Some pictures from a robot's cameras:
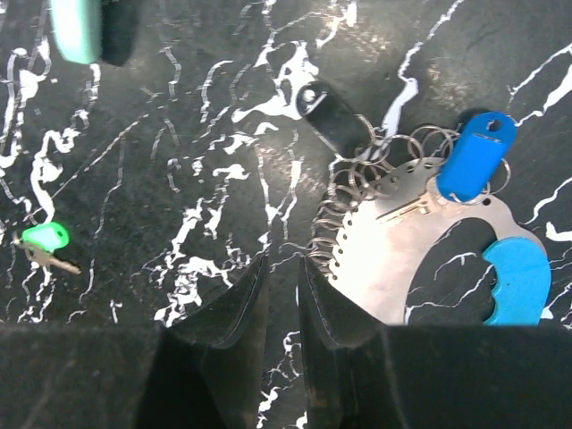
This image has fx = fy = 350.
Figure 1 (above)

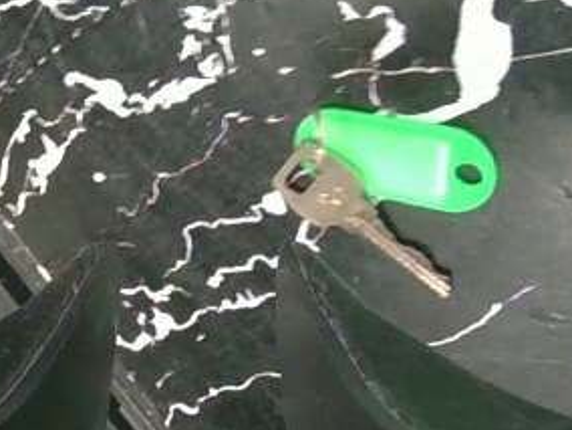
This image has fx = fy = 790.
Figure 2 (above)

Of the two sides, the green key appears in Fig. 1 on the left.
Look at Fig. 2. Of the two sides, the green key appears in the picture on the right.
